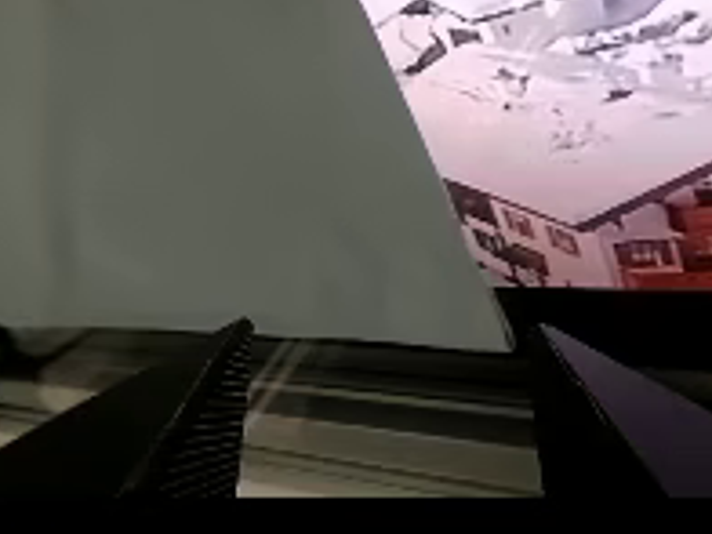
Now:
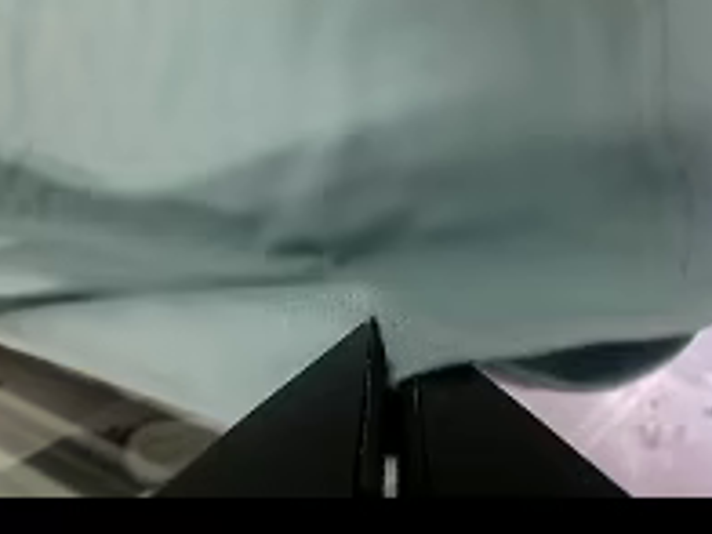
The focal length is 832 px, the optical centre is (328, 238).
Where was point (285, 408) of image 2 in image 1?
on the gripper
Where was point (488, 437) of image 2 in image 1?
on the gripper
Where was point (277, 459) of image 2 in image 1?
on the gripper
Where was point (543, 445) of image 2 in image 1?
on the gripper
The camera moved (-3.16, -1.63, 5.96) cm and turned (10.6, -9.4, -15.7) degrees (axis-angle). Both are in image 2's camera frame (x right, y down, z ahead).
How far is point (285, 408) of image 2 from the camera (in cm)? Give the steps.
Same point in image 1: it moves with the camera, so can't triangulate
Depth ~ 12.7 cm
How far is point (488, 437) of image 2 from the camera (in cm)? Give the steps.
Same point in image 1: it moves with the camera, so can't triangulate
Depth ~ 11.9 cm
